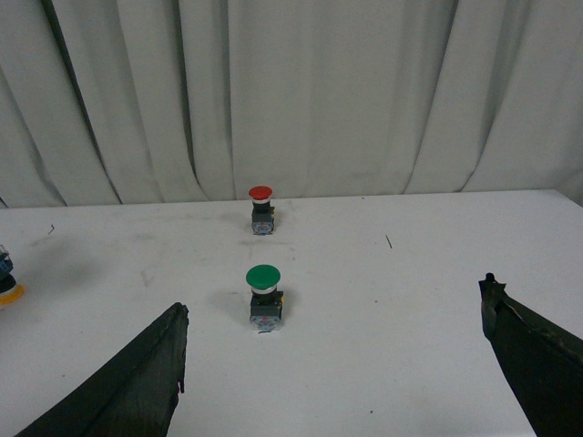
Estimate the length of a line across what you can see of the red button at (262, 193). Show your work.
Physical size ≈ 3.7 cm
Endpoints: (249, 193), (271, 193)
Size in pixels = 271 − 249 = 22 px
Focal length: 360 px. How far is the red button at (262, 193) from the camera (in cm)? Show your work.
Distance = focal length × physical size ÷ size in pixels = 360 × 3.7 ÷ 22 = 60.5 cm
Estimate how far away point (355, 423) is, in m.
0.34
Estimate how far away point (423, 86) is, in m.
0.61
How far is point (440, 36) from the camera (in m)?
0.57
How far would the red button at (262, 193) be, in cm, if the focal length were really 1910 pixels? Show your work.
Distance = focal length × physical size ÷ size in pixels = 1910 × 3.7 ÷ 22 = 321.2 cm
